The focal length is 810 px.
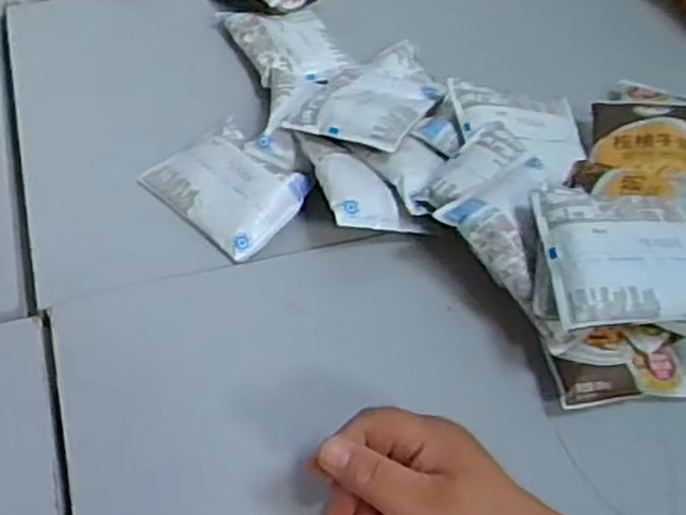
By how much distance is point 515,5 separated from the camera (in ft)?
3.188

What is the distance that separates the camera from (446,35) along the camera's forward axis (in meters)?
0.977

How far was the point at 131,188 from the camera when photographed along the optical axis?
0.664 meters

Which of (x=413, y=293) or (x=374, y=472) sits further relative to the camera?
(x=413, y=293)

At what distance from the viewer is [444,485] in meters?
0.409

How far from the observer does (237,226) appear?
0.616 metres

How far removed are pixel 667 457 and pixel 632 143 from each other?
0.795 ft

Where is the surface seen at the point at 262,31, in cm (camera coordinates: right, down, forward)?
(-7.6, -21.2, 76.1)

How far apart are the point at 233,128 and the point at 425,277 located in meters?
0.212

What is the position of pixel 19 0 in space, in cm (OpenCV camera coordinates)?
(-32.5, -25.8, 81.3)

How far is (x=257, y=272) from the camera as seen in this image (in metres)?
0.594

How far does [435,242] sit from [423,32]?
0.488m

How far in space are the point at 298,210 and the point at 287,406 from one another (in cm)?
16.4

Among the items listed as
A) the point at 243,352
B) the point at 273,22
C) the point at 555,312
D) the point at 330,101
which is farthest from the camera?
the point at 273,22

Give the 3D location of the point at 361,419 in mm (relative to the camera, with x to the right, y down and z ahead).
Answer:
(10, 89, 446)

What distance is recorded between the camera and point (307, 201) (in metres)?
0.629

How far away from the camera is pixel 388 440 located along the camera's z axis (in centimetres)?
43.4

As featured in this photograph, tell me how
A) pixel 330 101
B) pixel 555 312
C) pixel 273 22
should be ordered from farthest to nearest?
pixel 273 22 > pixel 330 101 > pixel 555 312

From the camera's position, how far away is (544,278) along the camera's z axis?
1.711ft

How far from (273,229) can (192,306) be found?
0.088 metres

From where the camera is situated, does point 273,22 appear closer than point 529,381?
No

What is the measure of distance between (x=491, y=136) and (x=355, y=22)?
560 mm
